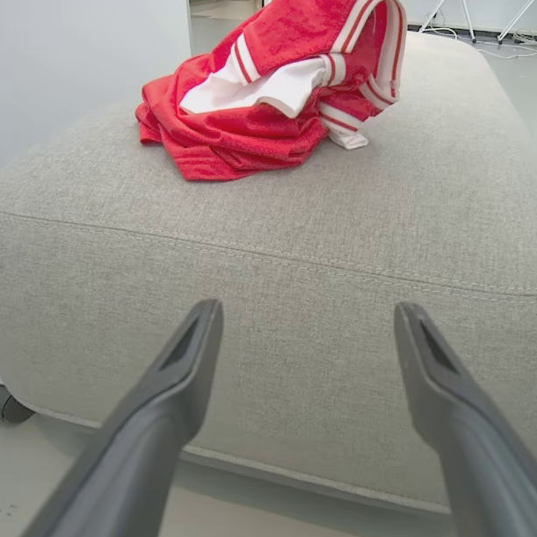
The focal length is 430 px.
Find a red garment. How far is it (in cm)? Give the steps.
Position in the image: (339, 24)
Endpoints: (239, 27), (319, 141)
Span in the image = sqrt((319 - 239)^2 + (141 - 27)^2) = 139 px
True span ≈ 10.6 cm
Depth = focal length * true span / span in the image = 430 * 10.6 / 139 = 32.8 cm
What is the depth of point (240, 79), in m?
0.33
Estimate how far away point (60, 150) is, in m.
0.37
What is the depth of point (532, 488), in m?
0.06
